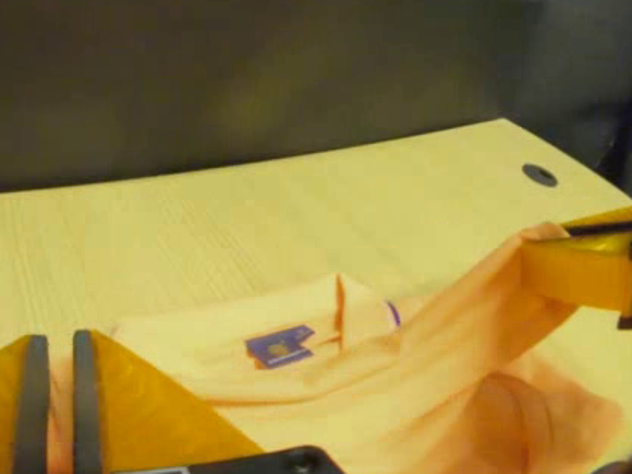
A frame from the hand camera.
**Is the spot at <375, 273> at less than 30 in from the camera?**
Yes.

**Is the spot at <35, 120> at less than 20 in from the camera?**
Yes.

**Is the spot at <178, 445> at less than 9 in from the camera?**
Yes.

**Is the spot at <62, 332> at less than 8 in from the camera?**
No.

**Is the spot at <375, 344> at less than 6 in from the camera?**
No.

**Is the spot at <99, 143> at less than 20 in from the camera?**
Yes.

